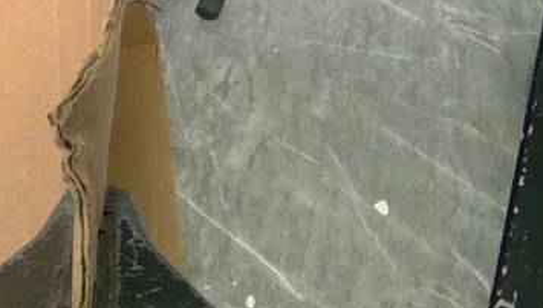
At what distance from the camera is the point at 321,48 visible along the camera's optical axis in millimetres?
511

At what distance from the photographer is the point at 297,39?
0.515 m

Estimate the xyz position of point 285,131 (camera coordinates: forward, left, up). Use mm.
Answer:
(483, -8, 17)

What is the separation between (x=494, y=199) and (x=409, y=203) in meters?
0.053

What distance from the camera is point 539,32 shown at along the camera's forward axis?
1.693 feet

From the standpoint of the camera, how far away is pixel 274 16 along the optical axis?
52.4cm

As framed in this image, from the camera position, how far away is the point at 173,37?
51.7cm

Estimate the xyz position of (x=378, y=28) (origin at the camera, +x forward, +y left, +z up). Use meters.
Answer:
(0.519, -0.078, 0.095)

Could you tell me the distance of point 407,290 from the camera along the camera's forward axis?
43.8 centimetres

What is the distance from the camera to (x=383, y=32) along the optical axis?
0.517 metres

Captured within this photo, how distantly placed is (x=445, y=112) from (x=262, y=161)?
5.14 inches

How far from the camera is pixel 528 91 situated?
0.497 metres

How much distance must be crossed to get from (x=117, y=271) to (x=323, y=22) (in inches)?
17.67

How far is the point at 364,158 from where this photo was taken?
474mm

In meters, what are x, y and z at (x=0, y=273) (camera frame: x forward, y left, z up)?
(0.088, 0.038, -0.017)

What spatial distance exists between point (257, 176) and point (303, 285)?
0.262 ft

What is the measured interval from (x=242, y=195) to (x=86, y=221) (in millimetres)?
353

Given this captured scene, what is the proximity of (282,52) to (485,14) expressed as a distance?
15.0cm
